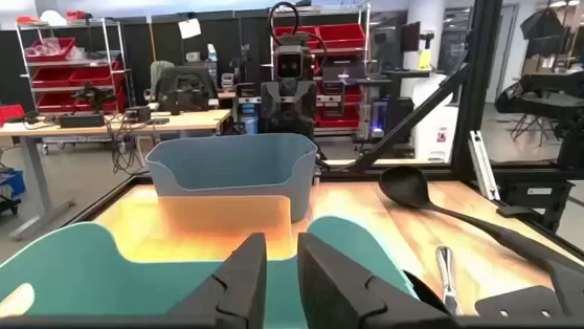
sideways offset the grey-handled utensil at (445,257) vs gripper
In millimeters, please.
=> Roughly 247 mm right.
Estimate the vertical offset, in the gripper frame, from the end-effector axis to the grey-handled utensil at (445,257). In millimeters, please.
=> It's 179 mm down.
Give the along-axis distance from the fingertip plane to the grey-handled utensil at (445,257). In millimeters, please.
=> About 297 mm along the axis.
